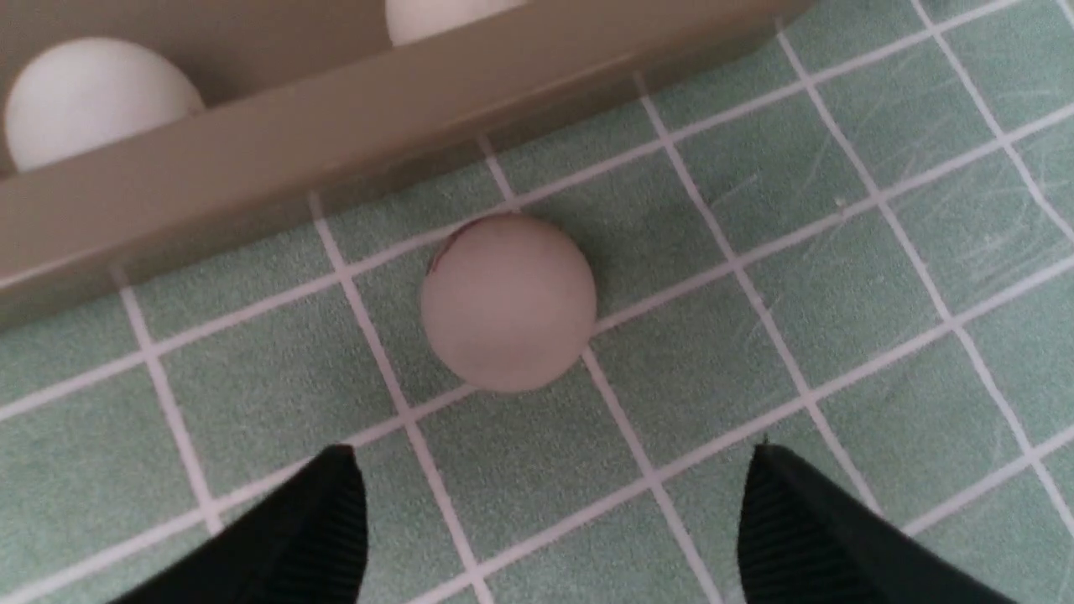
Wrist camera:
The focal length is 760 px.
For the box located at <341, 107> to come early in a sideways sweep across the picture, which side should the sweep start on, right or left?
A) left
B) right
A
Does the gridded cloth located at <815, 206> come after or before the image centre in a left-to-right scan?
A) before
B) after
B
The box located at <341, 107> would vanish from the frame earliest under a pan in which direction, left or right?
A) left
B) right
B
